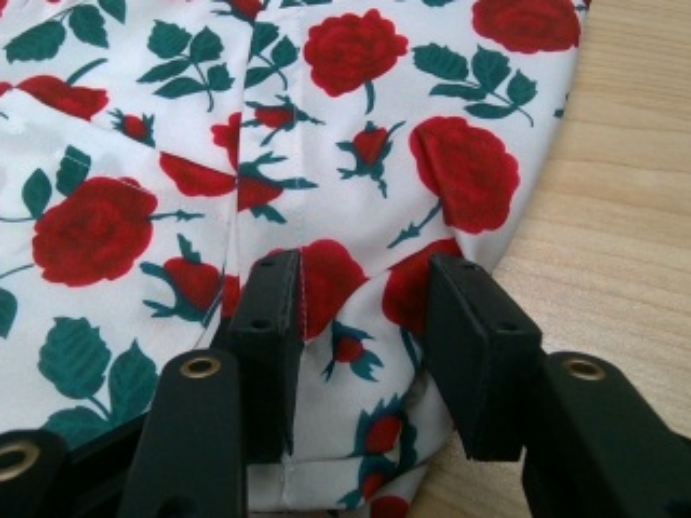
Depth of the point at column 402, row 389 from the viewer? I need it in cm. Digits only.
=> 8.9
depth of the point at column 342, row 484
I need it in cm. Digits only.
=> 8.1
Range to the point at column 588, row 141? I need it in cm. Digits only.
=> 14.1
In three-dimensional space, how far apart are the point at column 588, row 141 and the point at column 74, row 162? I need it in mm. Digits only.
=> 146
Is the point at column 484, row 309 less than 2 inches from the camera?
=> no
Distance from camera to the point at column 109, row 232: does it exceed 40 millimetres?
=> yes
